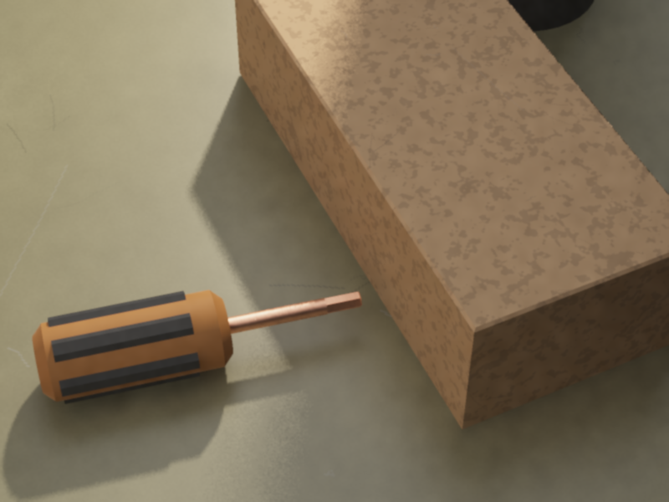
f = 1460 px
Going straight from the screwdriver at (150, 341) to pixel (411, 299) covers 7.1 cm.
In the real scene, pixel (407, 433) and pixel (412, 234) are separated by 5.5 cm, point to point.
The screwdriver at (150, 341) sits 39.0 cm from the camera.
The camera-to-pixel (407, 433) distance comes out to 39.6 cm.
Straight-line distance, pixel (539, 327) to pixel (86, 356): 11.9 cm.
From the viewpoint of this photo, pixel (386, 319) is 42.1 cm away.
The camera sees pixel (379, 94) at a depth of 41.5 cm.
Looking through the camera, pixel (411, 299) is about 39.9 cm away.
